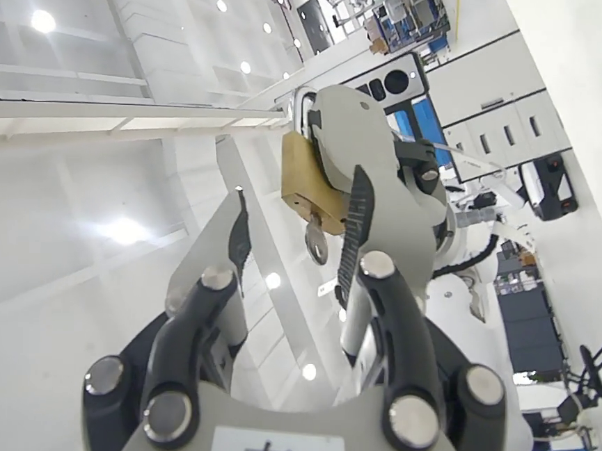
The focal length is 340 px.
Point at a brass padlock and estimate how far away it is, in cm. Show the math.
Position in the image: (309, 183)
Opposite edges: (285, 201), (325, 176)
Size in pixels = √((325 - 285)² + (201 - 176)²) = 47 px
True size ≈ 2.5 cm
Depth = focal length · true size / size in pixels = 340 · 2.5 / 47 = 18.1 cm
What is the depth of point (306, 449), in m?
0.064
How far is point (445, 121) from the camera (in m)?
2.133
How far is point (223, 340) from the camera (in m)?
0.104
